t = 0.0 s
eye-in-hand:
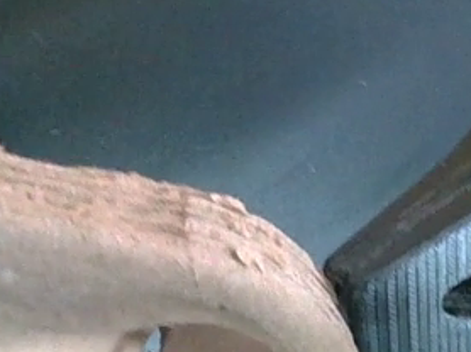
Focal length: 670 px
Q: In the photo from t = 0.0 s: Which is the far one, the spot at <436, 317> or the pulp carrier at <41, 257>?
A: The spot at <436, 317>.
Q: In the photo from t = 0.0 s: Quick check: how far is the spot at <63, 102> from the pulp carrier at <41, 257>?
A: 5.6 inches.
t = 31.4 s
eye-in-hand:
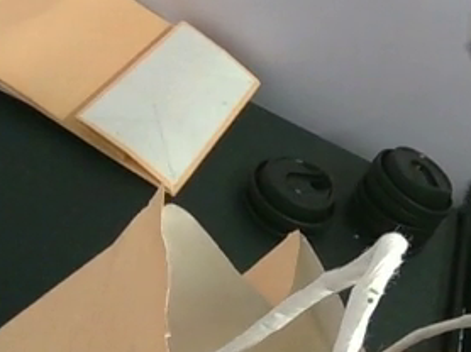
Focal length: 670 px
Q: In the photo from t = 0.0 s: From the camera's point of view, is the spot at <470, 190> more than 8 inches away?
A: Nope.
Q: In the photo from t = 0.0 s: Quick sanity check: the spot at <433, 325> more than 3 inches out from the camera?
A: Yep.
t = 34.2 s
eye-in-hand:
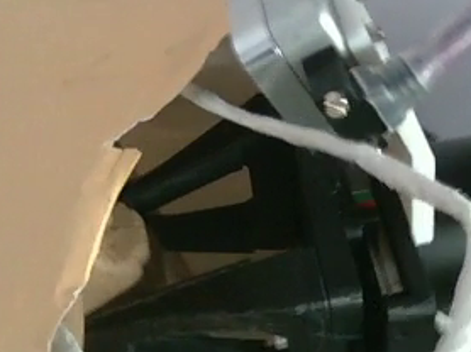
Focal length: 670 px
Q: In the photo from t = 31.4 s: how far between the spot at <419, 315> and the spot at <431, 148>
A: 8.8 inches.
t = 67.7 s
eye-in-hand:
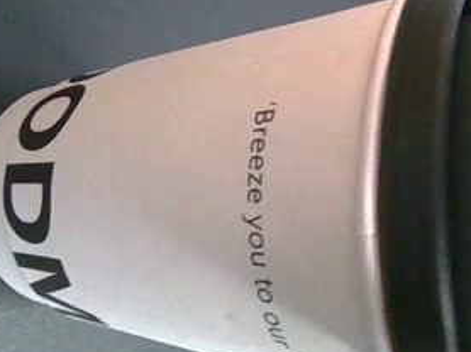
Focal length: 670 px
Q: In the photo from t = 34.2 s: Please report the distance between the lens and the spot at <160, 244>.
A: 9.2 inches.
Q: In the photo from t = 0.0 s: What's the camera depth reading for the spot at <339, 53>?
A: 10.9 inches.
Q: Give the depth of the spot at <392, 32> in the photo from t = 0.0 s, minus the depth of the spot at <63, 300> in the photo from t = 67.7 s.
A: 5.6 inches.
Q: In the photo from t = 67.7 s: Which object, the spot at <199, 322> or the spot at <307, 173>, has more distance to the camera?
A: The spot at <199, 322>.
